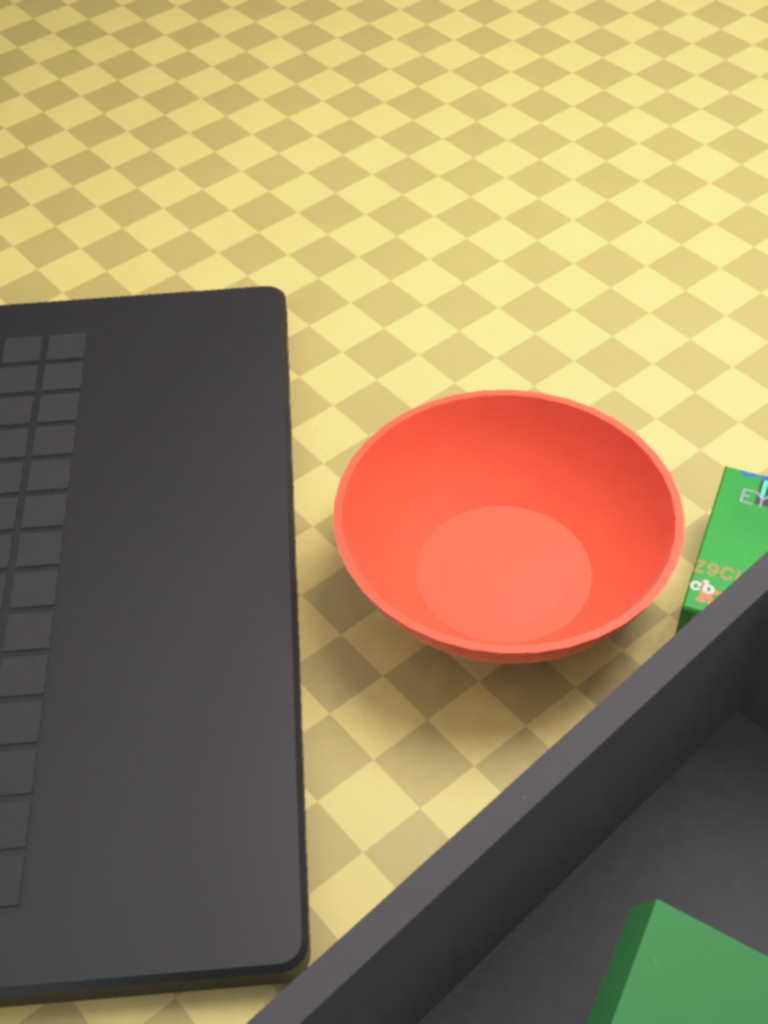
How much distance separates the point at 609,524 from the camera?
48.3cm

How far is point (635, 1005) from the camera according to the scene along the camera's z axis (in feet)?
1.065

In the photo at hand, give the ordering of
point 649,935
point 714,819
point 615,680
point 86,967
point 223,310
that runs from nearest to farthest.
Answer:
point 649,935, point 86,967, point 714,819, point 615,680, point 223,310

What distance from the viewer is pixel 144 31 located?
76.2 cm

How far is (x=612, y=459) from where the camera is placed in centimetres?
48.4

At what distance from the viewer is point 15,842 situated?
0.405m

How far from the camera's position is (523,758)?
0.433m

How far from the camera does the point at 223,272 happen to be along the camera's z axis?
610 mm

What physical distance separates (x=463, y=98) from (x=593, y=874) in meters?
0.452

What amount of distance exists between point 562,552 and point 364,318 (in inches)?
6.35

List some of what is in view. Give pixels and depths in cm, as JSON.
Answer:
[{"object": "bowl", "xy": [508, 524], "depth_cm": 49.6}]

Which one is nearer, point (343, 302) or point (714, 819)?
point (714, 819)

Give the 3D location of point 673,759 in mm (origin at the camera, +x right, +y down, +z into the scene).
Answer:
(93, 79, 414)

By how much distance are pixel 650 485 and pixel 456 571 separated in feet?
0.254

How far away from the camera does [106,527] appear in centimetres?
49.1

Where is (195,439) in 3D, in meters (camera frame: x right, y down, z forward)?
(-0.076, -0.029, 0.521)

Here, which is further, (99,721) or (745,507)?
(745,507)

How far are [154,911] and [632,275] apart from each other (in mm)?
361
